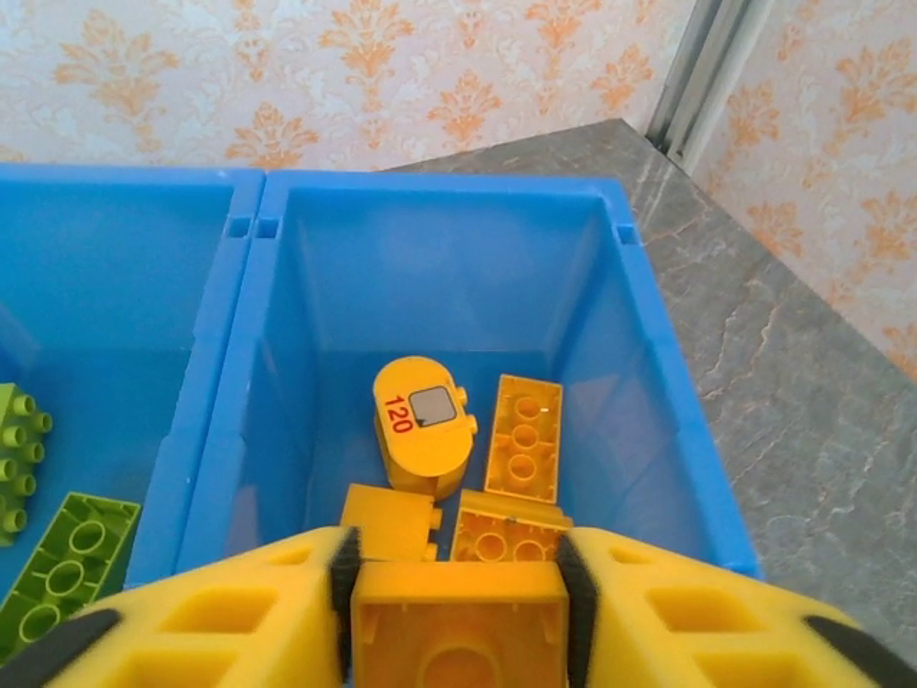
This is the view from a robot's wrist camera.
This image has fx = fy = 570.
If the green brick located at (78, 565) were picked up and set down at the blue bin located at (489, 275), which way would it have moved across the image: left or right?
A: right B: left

A

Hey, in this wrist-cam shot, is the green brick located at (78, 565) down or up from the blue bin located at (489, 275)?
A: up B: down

B

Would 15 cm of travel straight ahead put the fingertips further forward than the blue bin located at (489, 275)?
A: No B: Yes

A

